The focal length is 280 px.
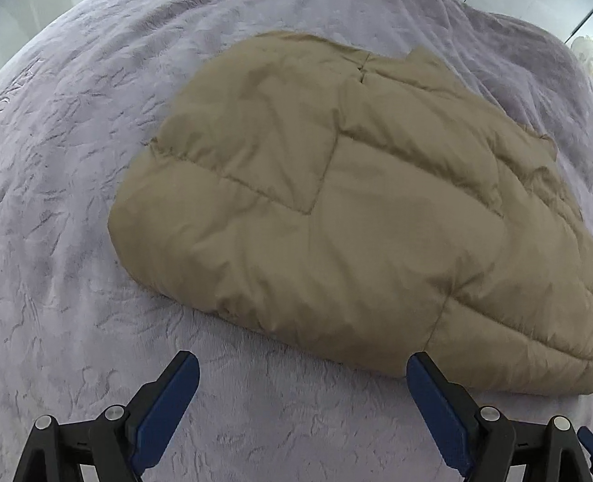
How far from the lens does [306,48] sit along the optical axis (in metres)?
0.207

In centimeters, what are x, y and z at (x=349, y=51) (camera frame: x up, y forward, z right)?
(18.6, 22.7, 4.9)

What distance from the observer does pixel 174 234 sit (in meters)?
0.144

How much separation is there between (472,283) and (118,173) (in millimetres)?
249

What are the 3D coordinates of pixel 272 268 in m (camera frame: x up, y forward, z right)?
(-0.014, 0.140, -0.012)

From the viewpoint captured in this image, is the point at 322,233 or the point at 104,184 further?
the point at 104,184

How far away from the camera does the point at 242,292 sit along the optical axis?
0.140 meters

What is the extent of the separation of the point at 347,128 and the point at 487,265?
0.118 m

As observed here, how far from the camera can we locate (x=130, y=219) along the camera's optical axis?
145mm

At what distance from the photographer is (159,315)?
0.510ft

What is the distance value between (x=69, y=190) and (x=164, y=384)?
0.625 ft

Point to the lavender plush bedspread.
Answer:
(48, 284)

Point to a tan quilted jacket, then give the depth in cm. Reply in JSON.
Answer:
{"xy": [354, 211], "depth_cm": 14.9}

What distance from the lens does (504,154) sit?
0.171 metres

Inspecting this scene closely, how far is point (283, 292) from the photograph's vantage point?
138 mm

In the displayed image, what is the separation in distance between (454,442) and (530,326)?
5.20 inches

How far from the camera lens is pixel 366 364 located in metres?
0.145

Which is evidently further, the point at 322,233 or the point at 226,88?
the point at 226,88
